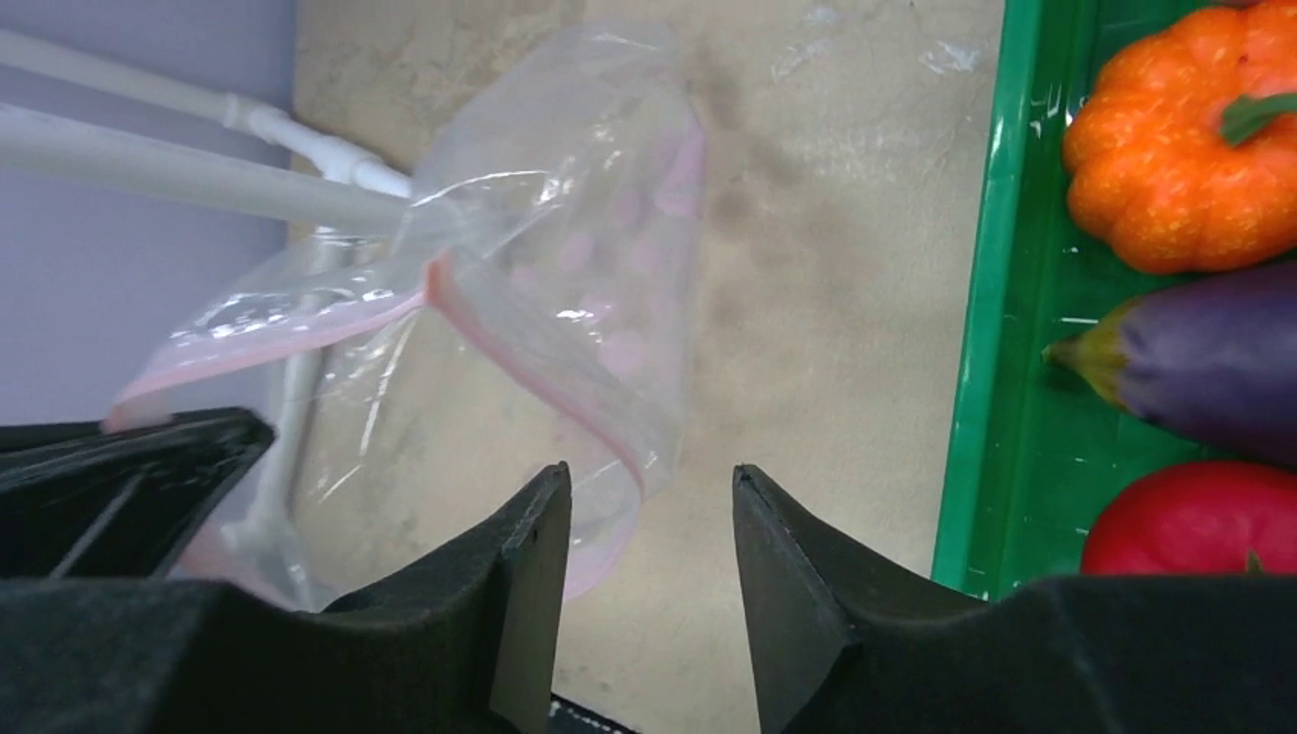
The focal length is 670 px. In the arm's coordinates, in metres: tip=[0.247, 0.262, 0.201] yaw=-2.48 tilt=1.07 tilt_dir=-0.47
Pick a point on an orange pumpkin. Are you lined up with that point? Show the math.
Orange pumpkin: at (1181, 133)
Where the gripper would land if it went straight down: (916, 468)
Offset right in the picture ≈ 0.102 m
Offset up in the picture ≈ 0.103 m
Picture right, in the arm's axes = (cos(yaw), sin(yaw)) = (cos(-2.48), sin(-2.48)) = (-0.789, -0.614)
Picture up, in the arm's axes = (-sin(yaw), cos(yaw)) = (0.614, -0.789)
Move = offset right × picture right + offset up × picture up = 0.102 × (-0.789, -0.614) + 0.103 × (0.614, -0.789) = (-0.017, -0.144) m
New position = tip + move = (0.247, 0.262) + (-0.017, -0.144) = (0.230, 0.118) m
Length of the move = √((-0.017)² + (-0.144)²) = 0.145 m
Lined up (within 0.02 m)? 0.145 ≥ 0.02, so no
